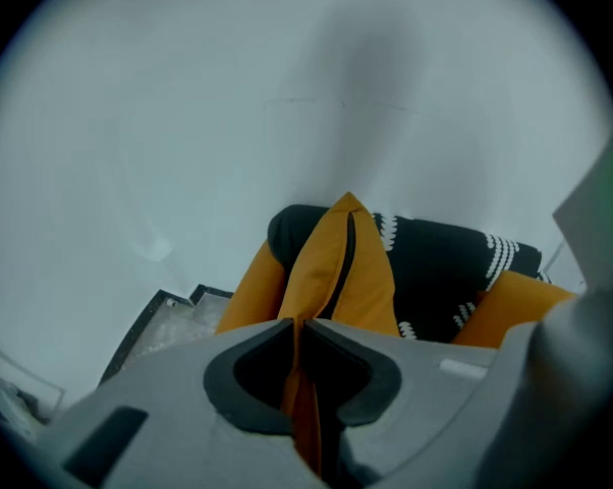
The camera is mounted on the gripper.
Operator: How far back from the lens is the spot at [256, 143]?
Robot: 35.2 cm
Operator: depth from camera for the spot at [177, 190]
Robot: 43.3 cm
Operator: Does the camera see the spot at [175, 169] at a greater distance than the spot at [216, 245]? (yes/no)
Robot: no
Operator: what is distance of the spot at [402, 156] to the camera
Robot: 33.4 cm
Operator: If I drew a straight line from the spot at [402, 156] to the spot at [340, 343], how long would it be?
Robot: 45.0 cm
